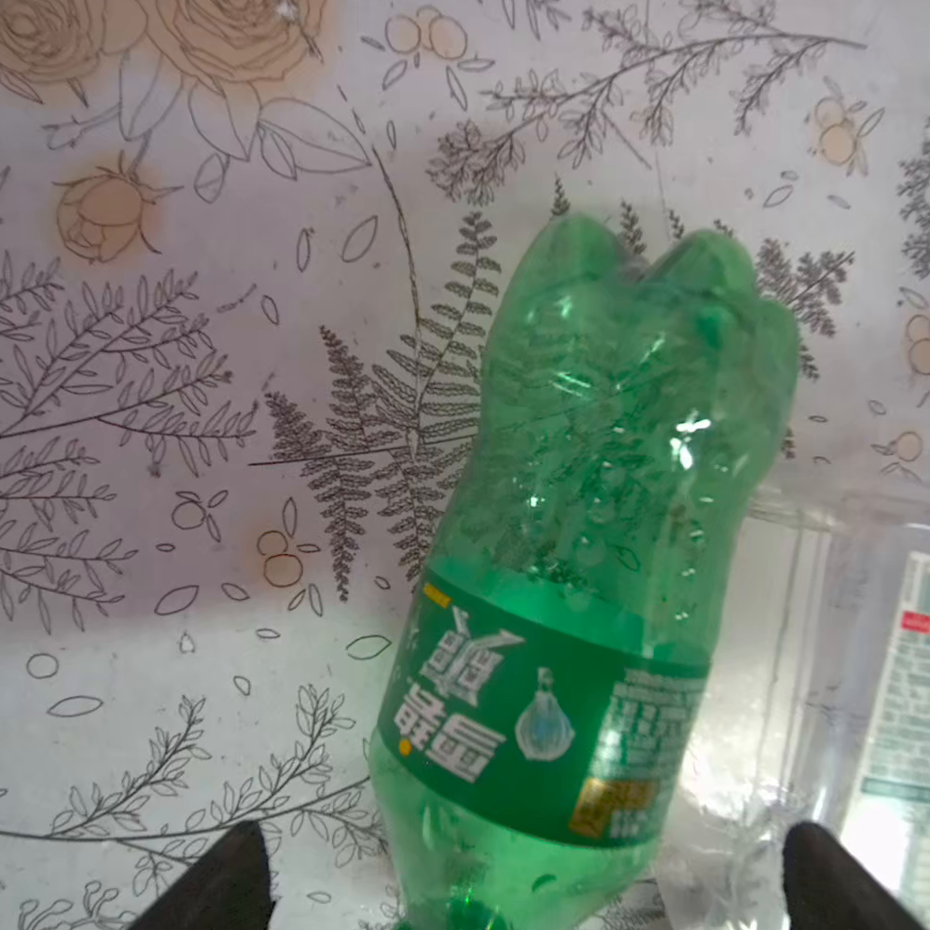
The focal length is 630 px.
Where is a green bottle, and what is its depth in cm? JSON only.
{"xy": [583, 542], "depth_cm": 10.6}
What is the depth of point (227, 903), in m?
0.080
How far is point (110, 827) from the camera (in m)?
0.148
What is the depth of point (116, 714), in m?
0.147
